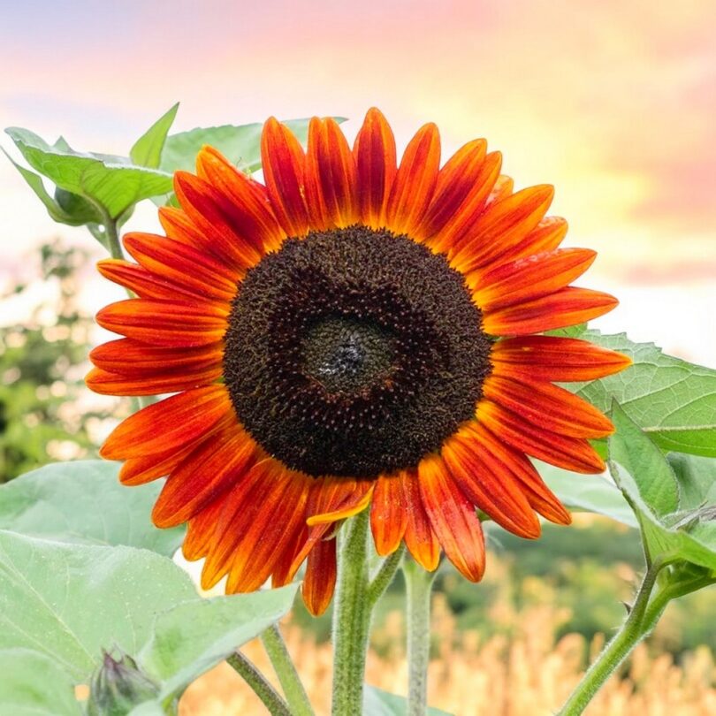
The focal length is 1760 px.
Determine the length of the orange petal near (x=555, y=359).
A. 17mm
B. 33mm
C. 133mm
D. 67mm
B
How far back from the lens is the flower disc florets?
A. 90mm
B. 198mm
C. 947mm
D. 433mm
D
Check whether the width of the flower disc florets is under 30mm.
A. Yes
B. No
B
